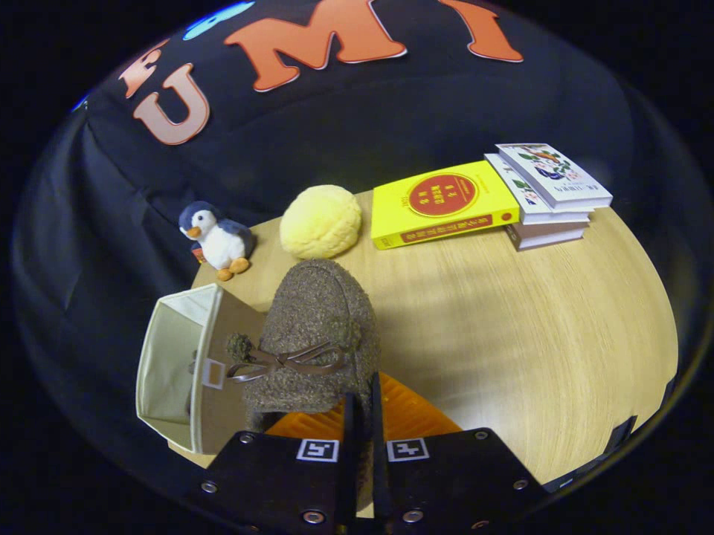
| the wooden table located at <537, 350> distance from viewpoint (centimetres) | 24.8 |
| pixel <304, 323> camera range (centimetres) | 14.4 |
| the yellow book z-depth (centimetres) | 40.1 |
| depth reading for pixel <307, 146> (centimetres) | 54.8 |
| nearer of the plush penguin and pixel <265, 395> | pixel <265, 395> |
